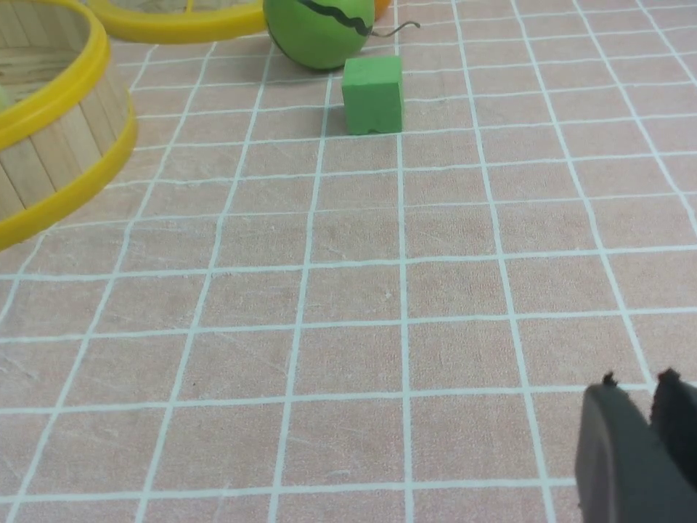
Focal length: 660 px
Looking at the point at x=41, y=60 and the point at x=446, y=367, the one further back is the point at x=41, y=60.
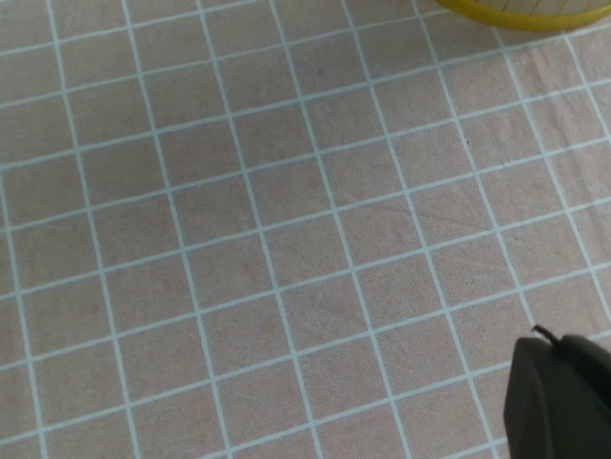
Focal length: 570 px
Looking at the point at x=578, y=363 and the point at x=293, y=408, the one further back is the point at x=293, y=408.
